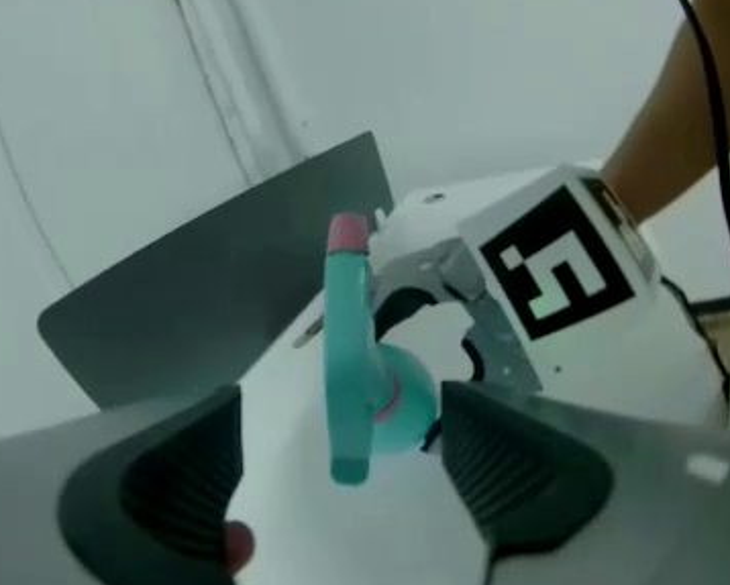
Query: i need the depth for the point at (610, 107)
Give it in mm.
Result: 577 mm
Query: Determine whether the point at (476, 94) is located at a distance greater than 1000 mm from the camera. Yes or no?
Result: no
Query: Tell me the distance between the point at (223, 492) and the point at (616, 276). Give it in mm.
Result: 148 mm
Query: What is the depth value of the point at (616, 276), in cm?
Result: 10.1 cm
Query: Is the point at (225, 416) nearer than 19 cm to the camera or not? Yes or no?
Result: yes
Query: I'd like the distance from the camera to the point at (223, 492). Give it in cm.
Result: 7.6 cm
